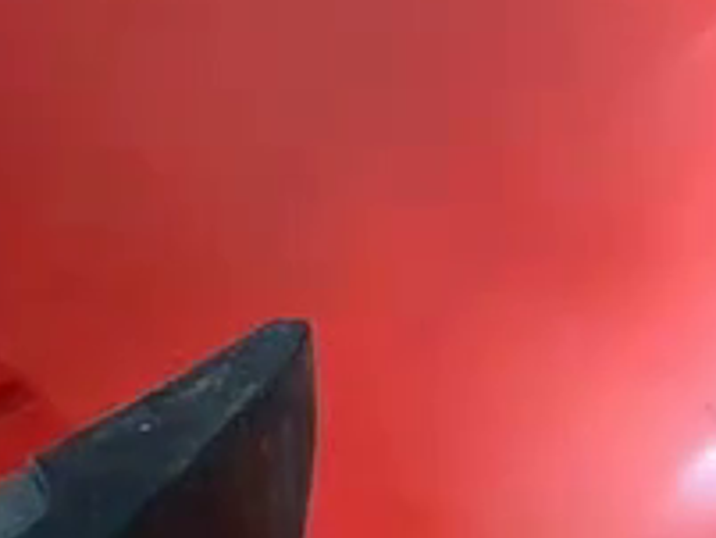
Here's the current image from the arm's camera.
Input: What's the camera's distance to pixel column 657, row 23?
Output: about 22.9 centimetres
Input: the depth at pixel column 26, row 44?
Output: about 23.9 centimetres
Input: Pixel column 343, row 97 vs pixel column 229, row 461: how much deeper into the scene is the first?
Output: about 15.0 centimetres
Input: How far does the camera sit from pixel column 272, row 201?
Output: about 23.8 centimetres
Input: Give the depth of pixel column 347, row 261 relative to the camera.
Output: about 23.8 centimetres
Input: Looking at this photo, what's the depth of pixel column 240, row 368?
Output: about 9.6 centimetres
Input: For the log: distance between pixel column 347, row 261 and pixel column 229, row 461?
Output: about 15.4 centimetres
